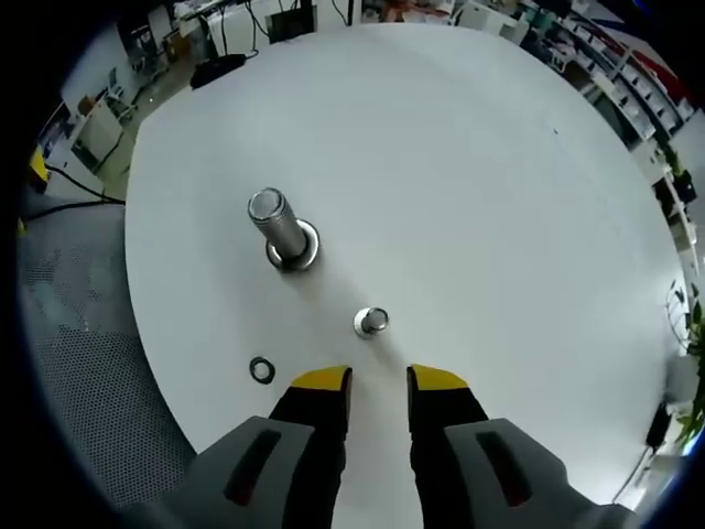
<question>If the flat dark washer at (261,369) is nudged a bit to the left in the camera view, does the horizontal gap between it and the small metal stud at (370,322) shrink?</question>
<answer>no</answer>
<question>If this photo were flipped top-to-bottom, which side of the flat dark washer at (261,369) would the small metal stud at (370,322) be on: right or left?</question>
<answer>right</answer>
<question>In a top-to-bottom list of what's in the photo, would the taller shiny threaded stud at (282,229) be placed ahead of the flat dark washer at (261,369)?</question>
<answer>yes</answer>
